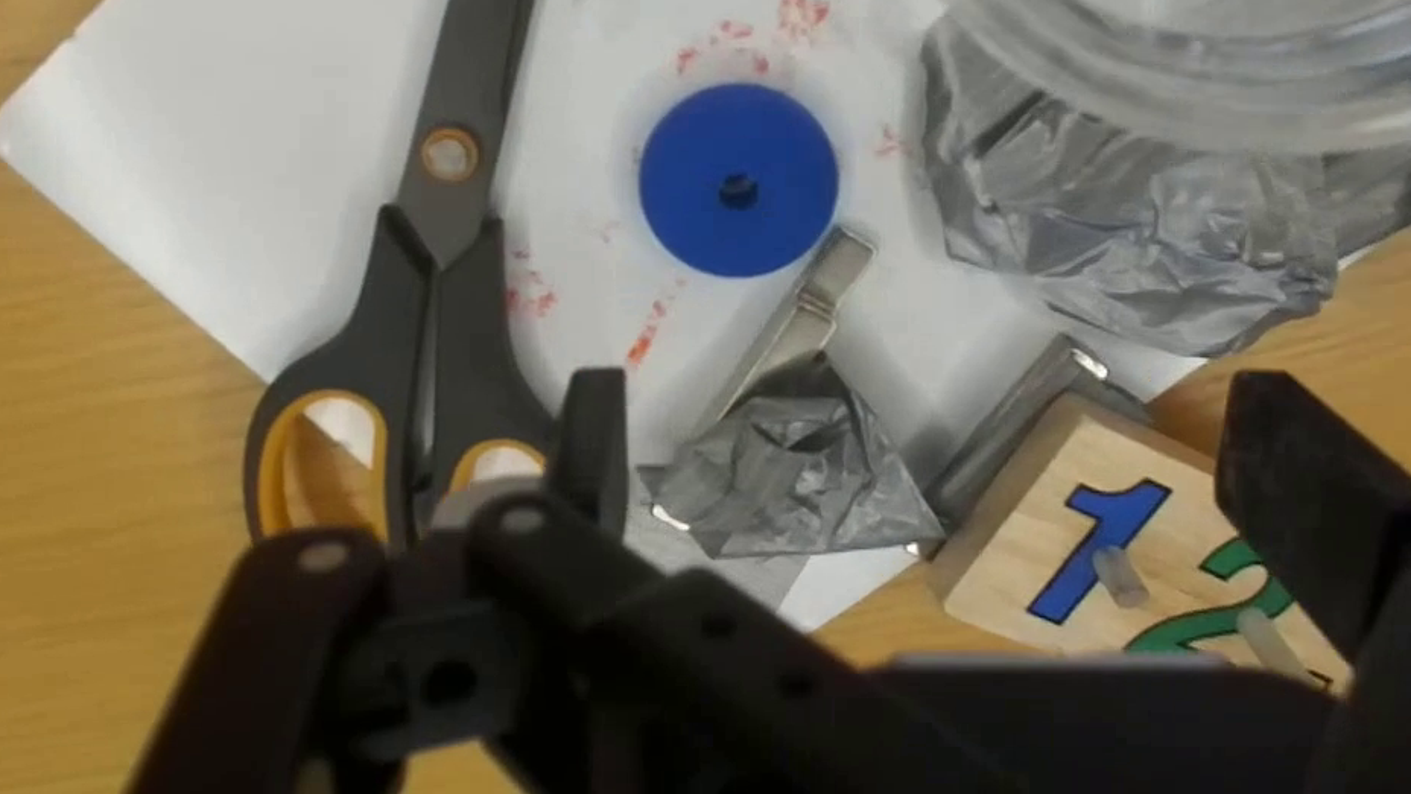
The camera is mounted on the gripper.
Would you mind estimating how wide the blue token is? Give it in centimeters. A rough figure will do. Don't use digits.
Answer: Four centimetres
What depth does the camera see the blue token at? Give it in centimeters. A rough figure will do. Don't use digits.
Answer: Twenty-one centimetres
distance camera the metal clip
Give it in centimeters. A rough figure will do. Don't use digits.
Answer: Twenty-two centimetres
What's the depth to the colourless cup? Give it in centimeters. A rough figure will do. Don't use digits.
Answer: Twenty centimetres
